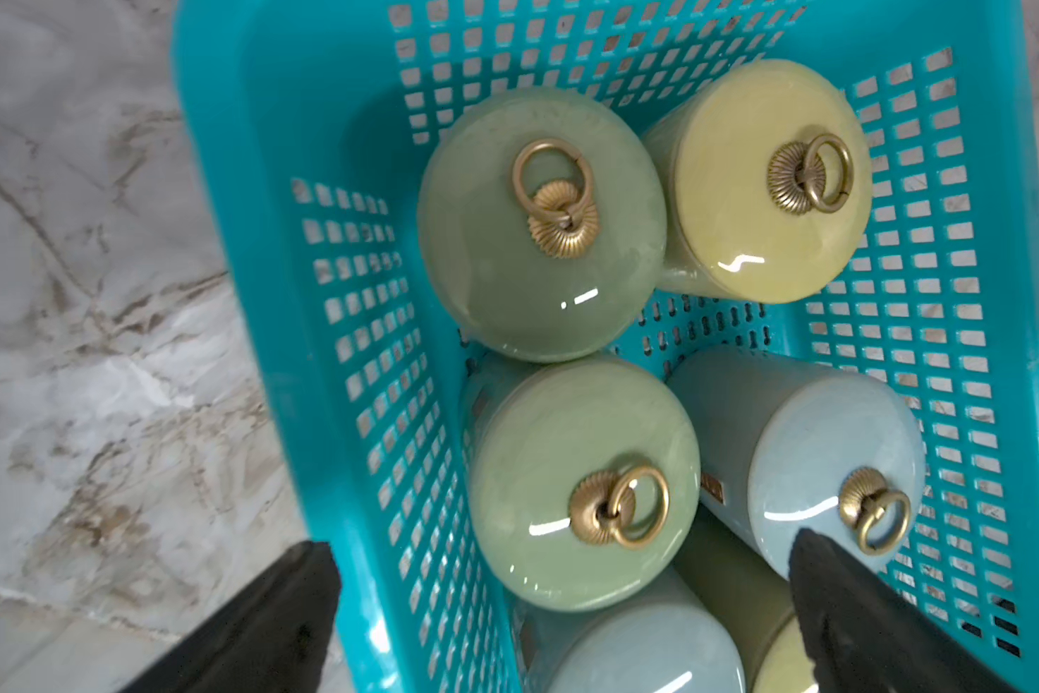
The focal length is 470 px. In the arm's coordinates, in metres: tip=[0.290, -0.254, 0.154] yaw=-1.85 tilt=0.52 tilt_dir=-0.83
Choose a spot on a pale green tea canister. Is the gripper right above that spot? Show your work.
Pale green tea canister: pixel (579, 436)
Going straight down, the gripper lands at: (517, 463)
Offset right in the picture ≈ 0.019 m
Offset up in the picture ≈ 0.006 m
Picture right, in the arm's axes = (cos(yaw), sin(yaw)) = (cos(-1.85), sin(-1.85)) = (-0.276, -0.961)
Picture up, in the arm's axes = (-sin(yaw), cos(yaw)) = (0.961, -0.276)
Move = offset right × picture right + offset up × picture up = 0.019 × (-0.276, -0.961) + 0.006 × (0.961, -0.276) = (0.001, -0.020) m
Goal = tip + move = (0.290, -0.254) + (0.001, -0.020) = (0.291, -0.274) m
Length of the move = √(0.001² + (-0.020)²) = 0.02002 m
Lined up (within 0.02 m)? 0.02002 ≥ 0.02, so no
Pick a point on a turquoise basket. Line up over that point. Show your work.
Turquoise basket: pixel (357, 21)
Going straight down, the gripper lands at: (517, 463)
Offset right in the picture ≈ -0.042 m
Offset up in the picture ≈ 0.117 m
Picture right, in the arm's axes = (cos(yaw), sin(yaw)) = (cos(-1.85), sin(-1.85)) = (-0.276, -0.961)
Picture up, in the arm's axes = (-sin(yaw), cos(yaw)) = (0.961, -0.276)
Move = offset right × picture right + offset up × picture up = -0.042 × (-0.276, -0.961) + 0.117 × (0.961, -0.276) = (0.124, 0.008) m
Goal = tip + move = (0.290, -0.254) + (0.124, 0.008) = (0.414, -0.246) m
Length of the move = √(0.124² + 0.008²) = 0.124 m
Lined up to begin with (within 0.02 m)? 0.124 ≥ 0.02, so no
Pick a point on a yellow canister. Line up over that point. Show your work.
Yellow canister: pixel (757, 154)
Going straight down, the gripper lands at: (517, 463)
Offset right in the picture ≈ 0.081 m
Offset up in the picture ≈ 0.091 m
Picture right, in the arm's axes = (cos(yaw), sin(yaw)) = (cos(-1.85), sin(-1.85)) = (-0.276, -0.961)
Picture up, in the arm's axes = (-sin(yaw), cos(yaw)) = (0.961, -0.276)
Move = offset right × picture right + offset up × picture up = 0.081 × (-0.276, -0.961) + 0.091 × (0.961, -0.276) = (0.065, -0.103) m
Goal = tip + move = (0.290, -0.254) + (0.065, -0.103) = (0.355, -0.357) m
Length of the move = √(0.065² + (-0.103)²) = 0.122 m
Lined up to begin with (within 0.02 m)? 0.122 ≥ 0.02, so no
